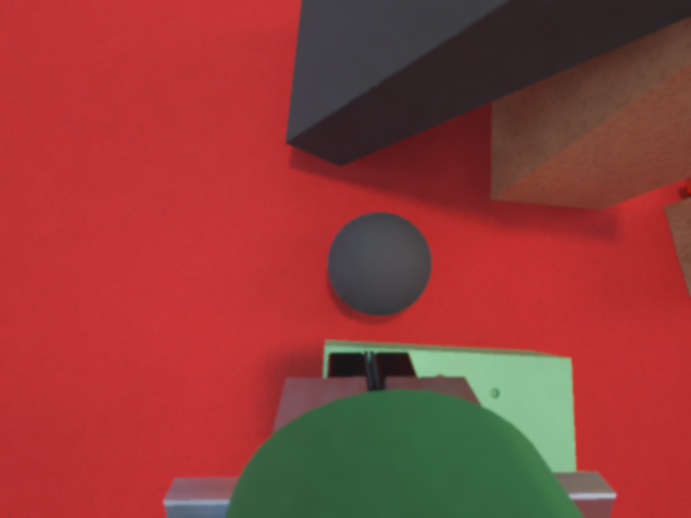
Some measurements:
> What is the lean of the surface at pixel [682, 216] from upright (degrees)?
0 degrees
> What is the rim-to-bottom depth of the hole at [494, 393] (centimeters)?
0.3 cm
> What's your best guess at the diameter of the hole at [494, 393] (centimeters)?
0.5 cm
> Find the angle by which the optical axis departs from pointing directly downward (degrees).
9 degrees
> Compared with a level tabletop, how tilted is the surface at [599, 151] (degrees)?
90 degrees
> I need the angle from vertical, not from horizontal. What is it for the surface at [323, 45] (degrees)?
37 degrees
